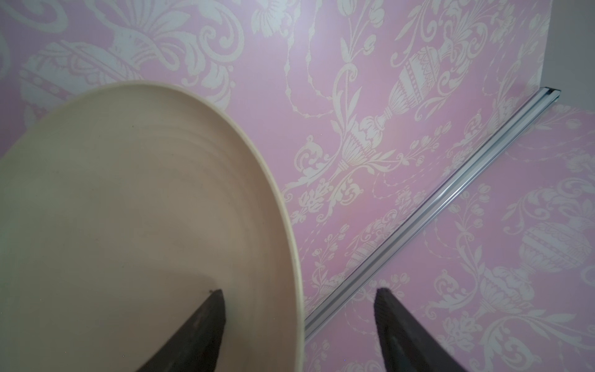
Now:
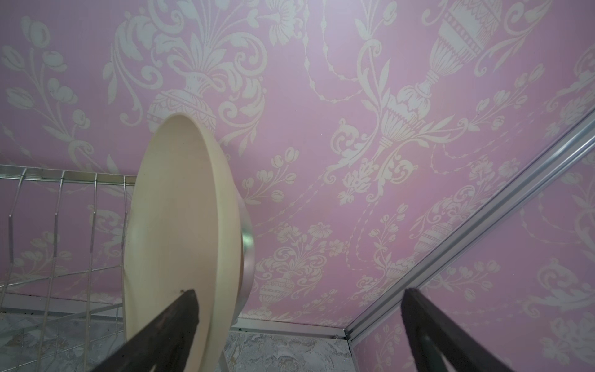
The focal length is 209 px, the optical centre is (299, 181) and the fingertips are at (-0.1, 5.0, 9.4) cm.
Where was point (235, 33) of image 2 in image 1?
[208, 0]
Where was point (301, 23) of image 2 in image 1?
[289, 21]
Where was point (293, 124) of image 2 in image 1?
[259, 132]
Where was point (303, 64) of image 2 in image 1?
[283, 67]
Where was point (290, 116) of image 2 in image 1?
[258, 121]
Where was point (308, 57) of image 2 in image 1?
[289, 61]
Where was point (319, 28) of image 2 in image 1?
[307, 34]
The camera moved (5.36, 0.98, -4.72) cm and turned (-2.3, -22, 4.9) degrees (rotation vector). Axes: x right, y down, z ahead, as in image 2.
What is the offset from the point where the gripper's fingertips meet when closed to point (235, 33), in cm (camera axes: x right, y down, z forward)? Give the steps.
In image 1: (208, 0)
Lens distortion: small
Without the rotation = (208, 0) rotated by (2.3, 22, -4.9) degrees = (278, 8)
Disparity in x = 278 - 235 = 43 px
Pixels from centre = 278 - 299 = -21 px
Depth = (focal length · move right - pixels from centre · move ahead) / disparity = (209 · 5.36 - (-21) · (-4.72)) / 43 = (1120.24 - 99.12) / 43 = 1021.12 / 43 = 23.7 cm
Right of the camera ≈ -7.2 cm
Down from the camera ≈ -15.7 cm
Offset = (right, down, depth) - fingertips = (-7.2, -15.7, 23.7) - (-0.1, 5.0, 9.4) = (-7.1, -20.7, 14.3) cm
Between the fingers? no
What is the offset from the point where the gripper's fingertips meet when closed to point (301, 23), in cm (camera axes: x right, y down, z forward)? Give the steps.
In image 1: (289, 21)
Lens distortion: small
Without the rotation = (289, 21) rotated by (2.3, 22, -4.9) degrees = (357, -3)
Disparity in x = 357 - 301 = 56 px
Pixels from centre = 357 - 299 = 58 px
Depth = (focal length · move right - pixels from centre · move ahead) / disparity = (209 · 5.36 - 58 · (-4.72)) / 56 = (1120.24 - (-273.76)) / 56 = 1394 / 56 = 24.9 cm
Right of the camera ≈ 0.2 cm
Down from the camera ≈ -17.6 cm
Offset = (right, down, depth) - fingertips = (0.2, -17.6, 24.9) - (-0.1, 5.0, 9.4) = (0.3, -22.6, 15.5) cm
Between the fingers? no
